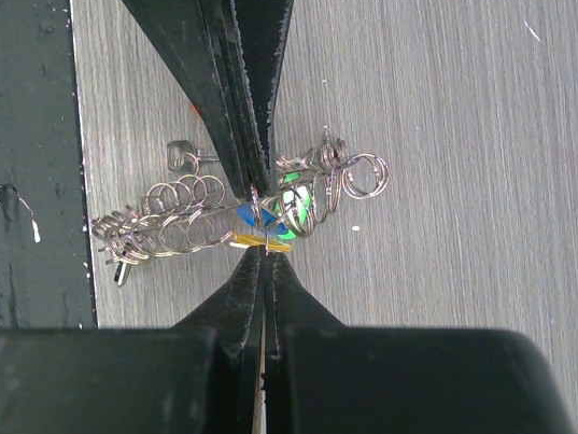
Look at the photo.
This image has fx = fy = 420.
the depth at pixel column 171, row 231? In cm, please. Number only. 28.6
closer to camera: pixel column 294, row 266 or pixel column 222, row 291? pixel column 222, row 291
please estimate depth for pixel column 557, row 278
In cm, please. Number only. 37.6
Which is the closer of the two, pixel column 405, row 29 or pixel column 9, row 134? pixel column 9, row 134
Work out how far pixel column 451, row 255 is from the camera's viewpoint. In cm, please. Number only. 34.6
